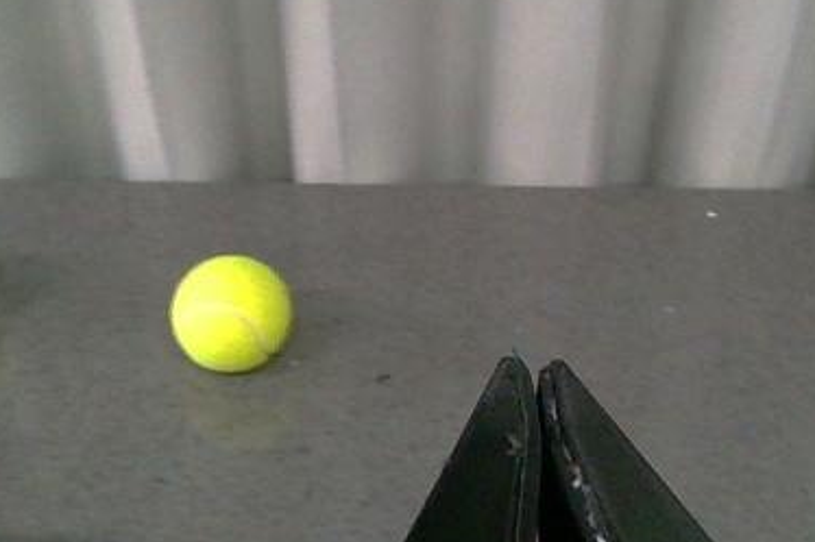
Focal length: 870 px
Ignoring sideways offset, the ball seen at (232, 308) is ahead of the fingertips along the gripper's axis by 30.9 centimeters.
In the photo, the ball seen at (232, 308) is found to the left of the gripper.
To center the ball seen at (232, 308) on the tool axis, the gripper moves 12.7 centimeters to the left and 23.0 centimeters down.
